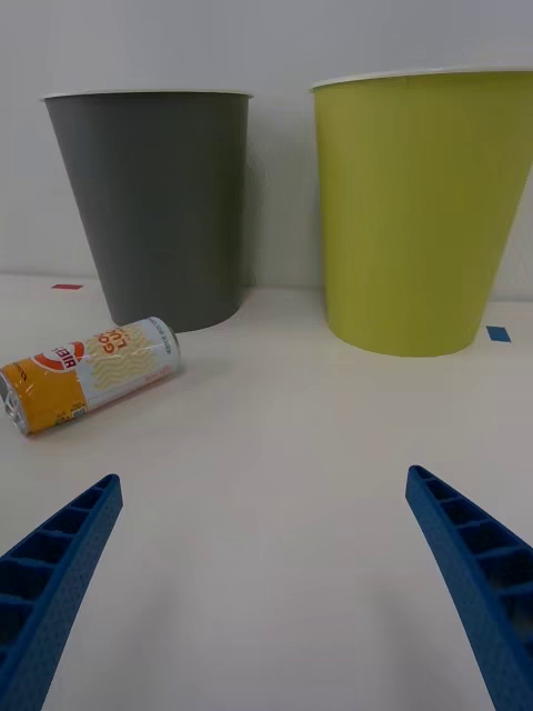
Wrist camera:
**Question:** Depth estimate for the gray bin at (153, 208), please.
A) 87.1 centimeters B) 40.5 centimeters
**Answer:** B

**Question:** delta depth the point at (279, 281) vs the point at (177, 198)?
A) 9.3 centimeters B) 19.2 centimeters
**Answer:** B

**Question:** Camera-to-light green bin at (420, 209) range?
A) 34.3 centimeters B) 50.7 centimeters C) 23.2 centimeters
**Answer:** A

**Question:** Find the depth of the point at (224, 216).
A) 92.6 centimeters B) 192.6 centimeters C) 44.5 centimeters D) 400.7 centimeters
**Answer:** C

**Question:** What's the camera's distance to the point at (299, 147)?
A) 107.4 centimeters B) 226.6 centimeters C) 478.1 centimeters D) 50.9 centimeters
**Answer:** D

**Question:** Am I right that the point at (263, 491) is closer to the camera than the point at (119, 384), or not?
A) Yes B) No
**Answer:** A

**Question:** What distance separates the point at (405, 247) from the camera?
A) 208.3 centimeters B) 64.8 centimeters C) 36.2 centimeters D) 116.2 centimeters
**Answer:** C

